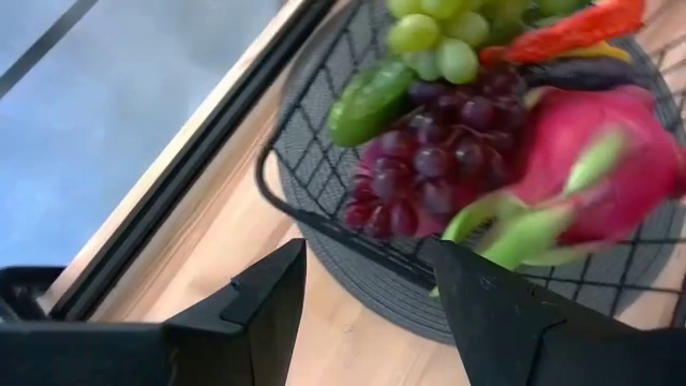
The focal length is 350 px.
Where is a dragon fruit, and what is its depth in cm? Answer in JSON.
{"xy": [601, 167], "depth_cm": 15.5}
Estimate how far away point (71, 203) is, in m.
1.237
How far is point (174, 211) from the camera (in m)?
0.305
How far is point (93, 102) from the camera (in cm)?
134.2
